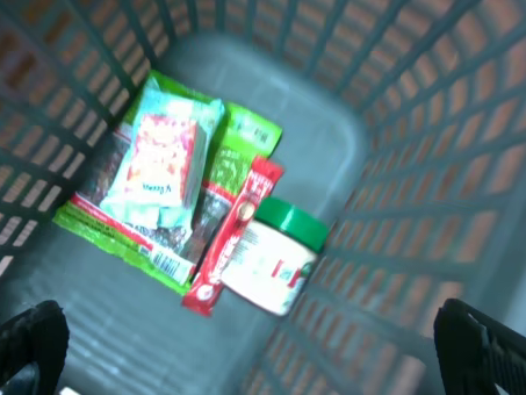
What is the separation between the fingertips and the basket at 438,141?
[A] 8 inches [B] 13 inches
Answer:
A
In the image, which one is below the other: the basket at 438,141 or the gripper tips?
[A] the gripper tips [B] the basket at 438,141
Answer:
A
